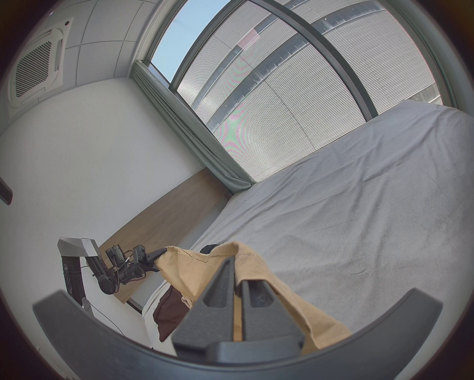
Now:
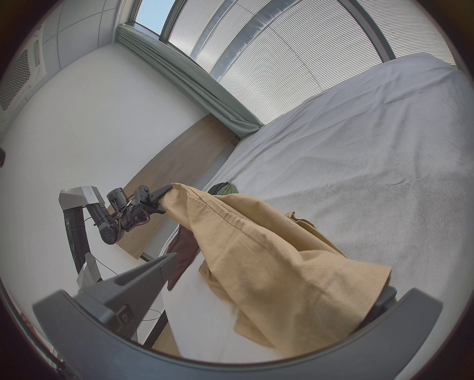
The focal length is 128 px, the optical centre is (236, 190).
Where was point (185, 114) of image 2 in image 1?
[183, 165]
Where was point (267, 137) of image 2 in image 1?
[258, 200]
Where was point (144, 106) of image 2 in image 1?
[146, 152]
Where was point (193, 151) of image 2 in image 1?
[188, 203]
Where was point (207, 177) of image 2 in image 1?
[199, 229]
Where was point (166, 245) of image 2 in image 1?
[154, 295]
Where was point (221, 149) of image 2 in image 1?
[215, 202]
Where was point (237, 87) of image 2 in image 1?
[233, 146]
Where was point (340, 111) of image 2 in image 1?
[323, 186]
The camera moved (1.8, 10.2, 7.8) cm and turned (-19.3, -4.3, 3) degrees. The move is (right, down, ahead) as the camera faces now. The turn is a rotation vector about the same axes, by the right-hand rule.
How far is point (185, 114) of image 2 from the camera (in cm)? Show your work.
In image 1: (183, 165)
Lens distortion: too large to triangulate
Depth: about 115.7 cm
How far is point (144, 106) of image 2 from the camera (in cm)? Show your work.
In image 1: (146, 152)
Lens distortion: too large to triangulate
Depth: about 91.8 cm
